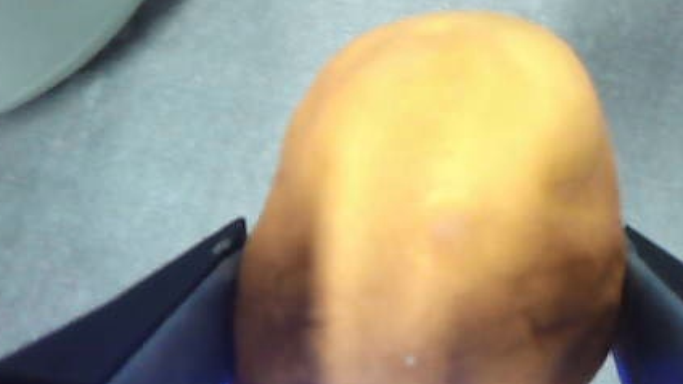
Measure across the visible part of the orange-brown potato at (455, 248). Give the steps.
Actual size ≈ 5.9 cm
Endpoints: (245, 248), (625, 248)
Size in pixels = 625 - 245 = 380 px
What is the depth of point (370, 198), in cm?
9.5
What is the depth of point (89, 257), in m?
0.320
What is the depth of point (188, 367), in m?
0.098
